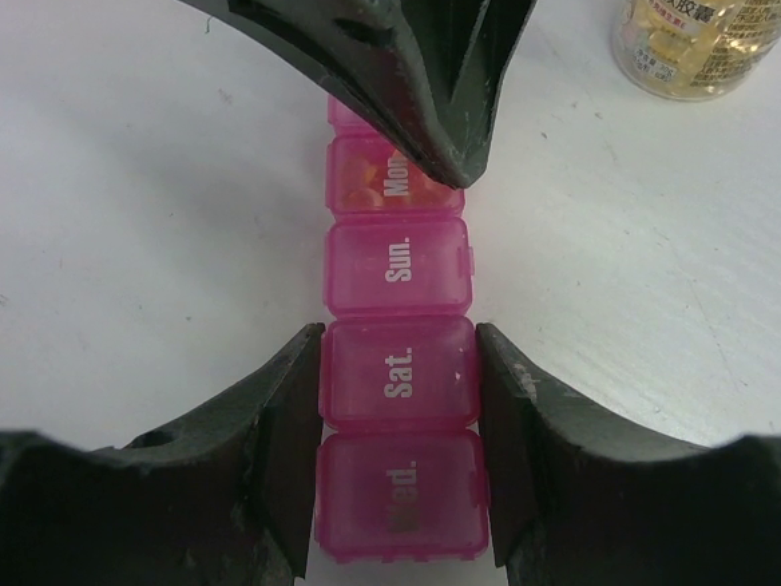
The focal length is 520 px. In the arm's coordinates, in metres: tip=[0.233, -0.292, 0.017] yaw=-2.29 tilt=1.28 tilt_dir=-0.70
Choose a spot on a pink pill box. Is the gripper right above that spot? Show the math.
Pink pill box: pixel (403, 495)
Going straight down, the gripper lands at: (400, 335)
Gap right in the image ≈ 0.001 m
Gap up in the image ≈ -0.042 m
Image right, in the arm's axes = (cos(yaw), sin(yaw)) = (cos(-2.29), sin(-2.29)) = (-0.659, -0.752)
Image up, in the arm's axes = (-sin(yaw), cos(yaw)) = (0.752, -0.659)
Move = gap right × image right + gap up × image up = 0.001 × (-0.659, -0.752) + (-0.042) × (0.752, -0.659) = (-0.032, 0.027) m
Target = tip + move = (0.233, -0.292) + (-0.032, 0.027) = (0.201, -0.265) m
Distance to move = √((-0.032)² + 0.027²) = 0.042 m
Lined up (within 0.02 m)? 0.042 ≥ 0.02, so no
